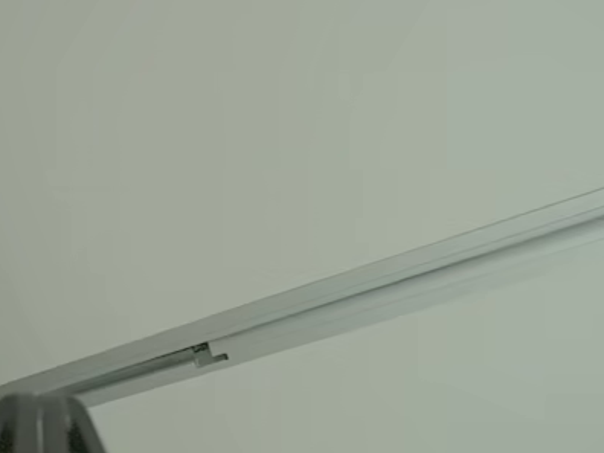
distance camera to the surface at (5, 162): 67 cm
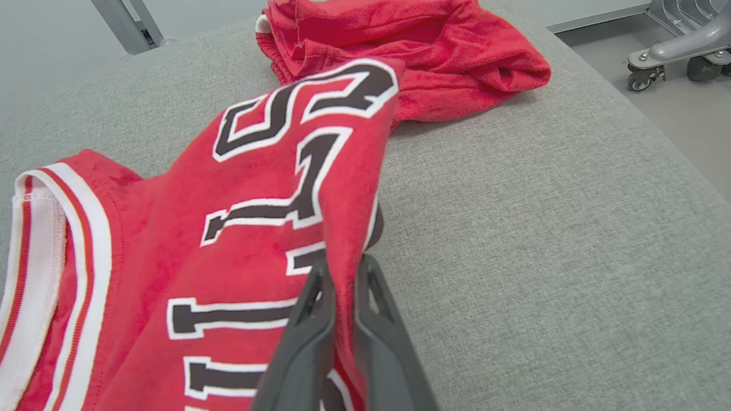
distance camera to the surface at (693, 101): 78 cm
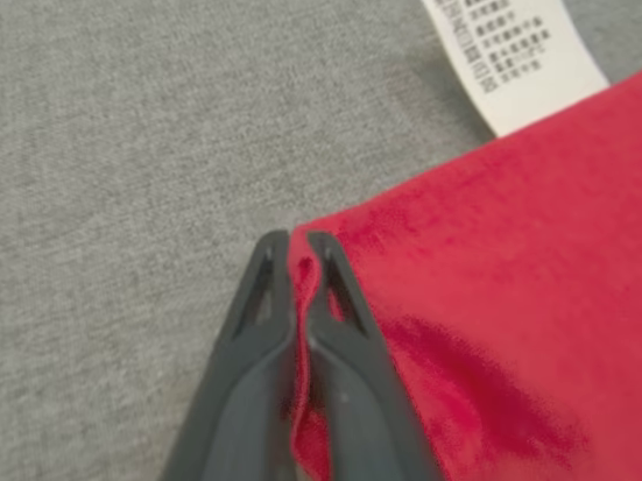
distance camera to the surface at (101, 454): 9 cm
